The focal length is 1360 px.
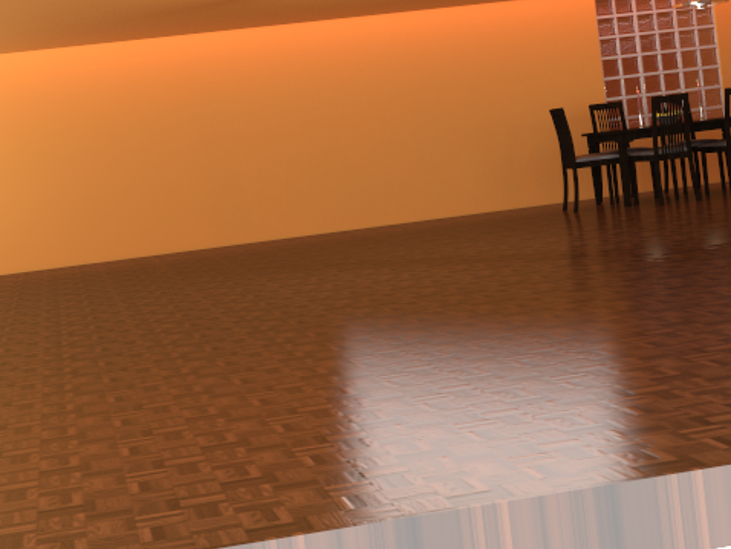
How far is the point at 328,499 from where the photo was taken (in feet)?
9.67

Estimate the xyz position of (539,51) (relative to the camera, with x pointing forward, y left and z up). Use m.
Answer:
(11.55, -1.47, 1.90)

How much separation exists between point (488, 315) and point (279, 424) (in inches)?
71.8

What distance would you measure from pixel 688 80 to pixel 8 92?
5.80 meters

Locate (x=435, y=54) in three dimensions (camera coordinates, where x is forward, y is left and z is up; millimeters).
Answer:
(11344, -582, 1846)

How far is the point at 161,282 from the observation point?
8.49 m

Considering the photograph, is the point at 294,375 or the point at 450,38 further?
the point at 450,38

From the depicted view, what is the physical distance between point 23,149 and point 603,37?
4990mm

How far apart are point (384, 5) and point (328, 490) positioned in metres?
7.46

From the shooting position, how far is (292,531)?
2734 mm

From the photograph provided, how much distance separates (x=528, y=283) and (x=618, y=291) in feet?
2.20

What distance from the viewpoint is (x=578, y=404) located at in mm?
3631

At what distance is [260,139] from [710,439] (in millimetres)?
8234

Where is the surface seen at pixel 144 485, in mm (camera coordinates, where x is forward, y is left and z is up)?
(3235, 526, -501)

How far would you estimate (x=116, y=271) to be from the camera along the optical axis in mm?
9733

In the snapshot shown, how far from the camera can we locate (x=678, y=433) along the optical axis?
10.5 feet

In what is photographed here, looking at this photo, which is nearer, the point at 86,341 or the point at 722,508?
the point at 722,508

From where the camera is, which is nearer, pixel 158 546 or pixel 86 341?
pixel 158 546

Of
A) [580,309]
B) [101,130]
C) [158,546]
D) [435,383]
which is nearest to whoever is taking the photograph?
[158,546]

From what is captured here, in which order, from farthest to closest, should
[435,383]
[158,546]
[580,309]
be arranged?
[580,309], [435,383], [158,546]

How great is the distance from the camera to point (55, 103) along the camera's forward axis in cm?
1066

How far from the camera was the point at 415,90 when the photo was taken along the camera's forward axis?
37.2 feet

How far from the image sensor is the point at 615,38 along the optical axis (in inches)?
461
